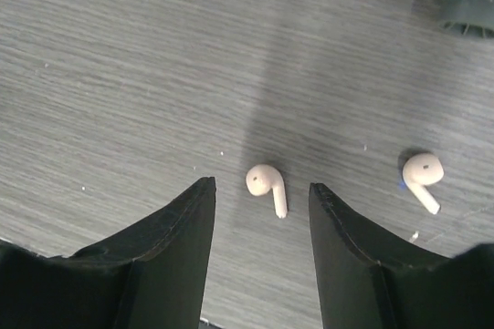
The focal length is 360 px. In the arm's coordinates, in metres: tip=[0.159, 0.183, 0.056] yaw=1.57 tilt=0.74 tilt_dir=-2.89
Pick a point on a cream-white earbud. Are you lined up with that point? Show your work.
Cream-white earbud: pixel (262, 179)
Going straight down, the gripper lands at: (277, 173)
Offset right in the image ≈ -0.007 m
Offset up in the image ≈ -0.003 m
Image right, in the arm's axes = (cos(yaw), sin(yaw)) = (cos(1.57), sin(1.57)) = (0.001, 1.000)
Image up, in the arm's axes = (-sin(yaw), cos(yaw)) = (-1.000, 0.001)
Move = offset right * image right + offset up * image up = -0.007 * (0.001, 1.000) + (-0.003) * (-1.000, 0.001) = (0.003, -0.007) m
Goal = tip + move = (0.159, 0.183) + (0.003, -0.007) = (0.162, 0.176) m
Length of the move = sqrt(0.003^2 + (-0.007)^2) = 0.008 m
Lined up (within 0.02 m)? 0.008 < 0.02, so yes
